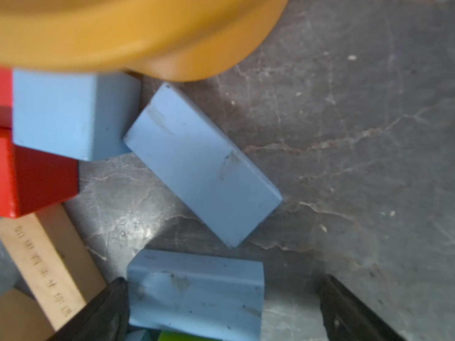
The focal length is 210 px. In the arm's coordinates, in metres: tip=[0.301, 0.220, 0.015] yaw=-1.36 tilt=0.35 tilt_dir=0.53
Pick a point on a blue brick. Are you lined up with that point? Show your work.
Blue brick: at (196, 301)
Going straight down, the gripper lands at: (225, 286)
Offset right in the picture ≈ -0.012 m
Offset up in the picture ≈ -0.002 m
Picture right, in the arm's axes = (cos(yaw), sin(yaw)) = (cos(-1.36), sin(-1.36)) = (0.209, -0.978)
Picture up, in the arm's axes = (-sin(yaw), cos(yaw)) = (0.978, 0.209)
Move = offset right × picture right + offset up × picture up = -0.012 × (0.209, -0.978) + (-0.002) × (0.978, 0.209) = (-0.004, 0.011) m
Goal = tip + move = (0.301, 0.220) + (-0.004, 0.011) = (0.297, 0.231) m
Length of the move = √((-0.004)² + 0.011²) = 0.012 m
Lined up (within 0.02 m)? 0.012 < 0.02, so yes
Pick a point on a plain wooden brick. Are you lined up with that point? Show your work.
Plain wooden brick: at (43, 272)
Going straight down, the gripper lands at: (225, 286)
Offset right in the picture ≈ -0.086 m
Offset up in the picture ≈ 0.004 m
Picture right, in the arm's axes = (cos(yaw), sin(yaw)) = (cos(-1.36), sin(-1.36)) = (0.209, -0.978)
Picture up, in the arm's axes = (-sin(yaw), cos(yaw)) = (0.978, 0.209)
Move = offset right × picture right + offset up × picture up = -0.086 × (0.209, -0.978) + 0.004 × (0.978, 0.209) = (-0.014, 0.085) m
Goal = tip + move = (0.301, 0.220) + (-0.014, 0.085) = (0.287, 0.305) m
Length of the move = √((-0.014)² + 0.085²) = 0.086 m
Lined up (within 0.02 m)? 0.086 ≥ 0.02, so no
